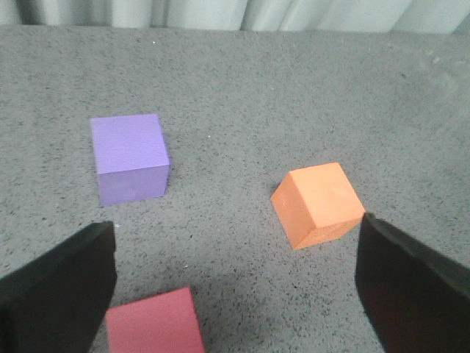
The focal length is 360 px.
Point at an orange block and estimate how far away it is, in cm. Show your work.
Position in the image: (317, 205)
Edges: (279, 220), (352, 187)
Size in pixels = √((352 - 279)² + (220 - 187)²) = 80 px
Physical size ≈ 8.1 cm
Distance = focal length × physical size / size in pixels = 360 × 8.1 / 80 = 36.5 cm
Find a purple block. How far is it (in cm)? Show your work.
Position in the image: (131, 154)
Edges: (126, 116), (137, 200)
Size in pixels = √((137 - 126)² + (200 - 116)²) = 85 px
Physical size ≈ 8.2 cm
Distance = focal length × physical size / size in pixels = 360 × 8.2 / 85 = 34.7 cm
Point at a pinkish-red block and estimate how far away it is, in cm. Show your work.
Position in the image: (158, 323)
Edges: (109, 339), (197, 319)
Size in pixels = √((197 - 109)² + (339 - 319)²) = 90 px
Physical size ≈ 5.9 cm
Distance = focal length × physical size / size in pixels = 360 × 5.9 / 90 = 23.6 cm
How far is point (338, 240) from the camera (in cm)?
39.1
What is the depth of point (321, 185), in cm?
35.1
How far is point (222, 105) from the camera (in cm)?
46.4
